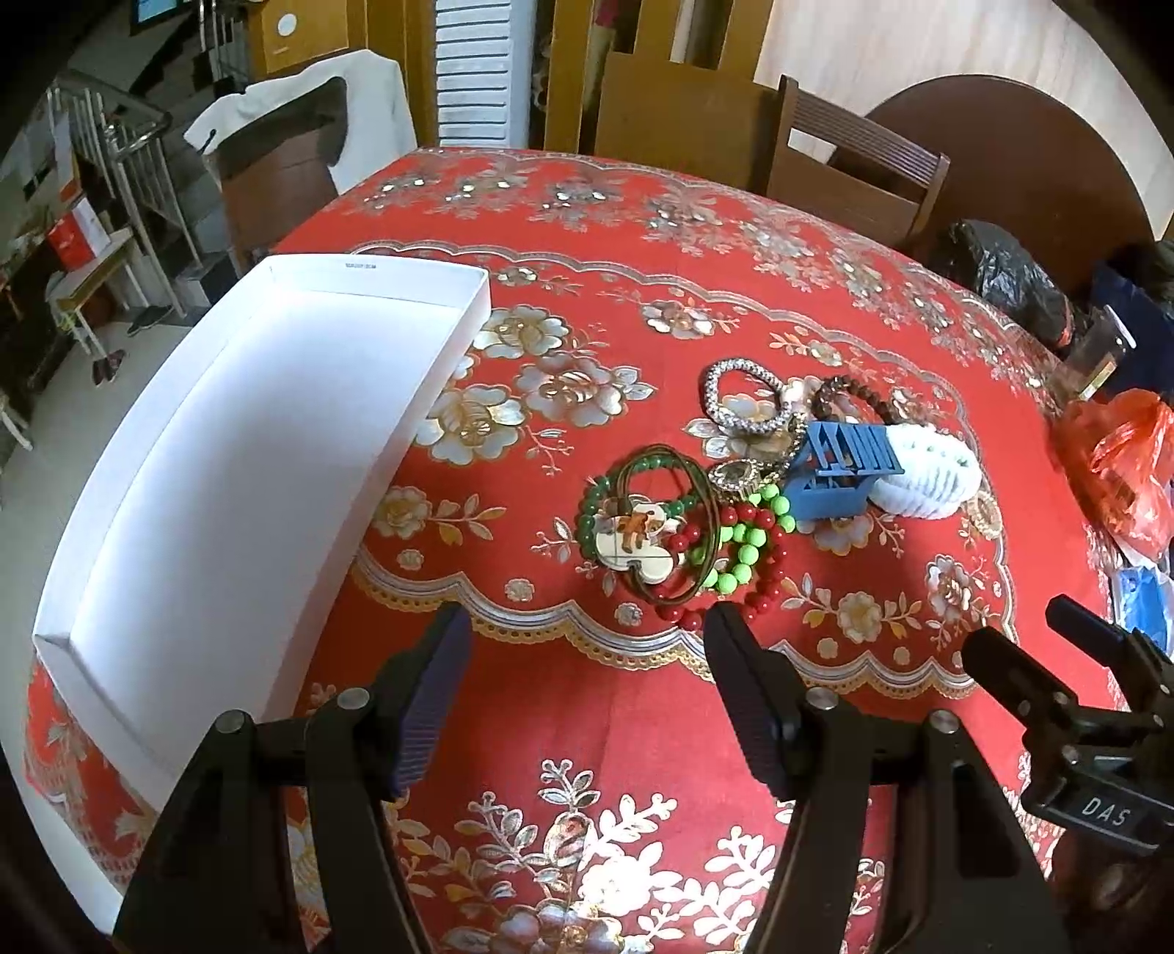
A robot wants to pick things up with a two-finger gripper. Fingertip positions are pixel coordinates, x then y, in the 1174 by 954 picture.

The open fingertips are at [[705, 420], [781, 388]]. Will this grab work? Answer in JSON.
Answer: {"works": false, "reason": "slips"}

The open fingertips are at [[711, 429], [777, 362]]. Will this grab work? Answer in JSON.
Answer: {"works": false, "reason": "slips"}

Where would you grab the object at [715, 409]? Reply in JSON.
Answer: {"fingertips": [[693, 374], [797, 425]]}

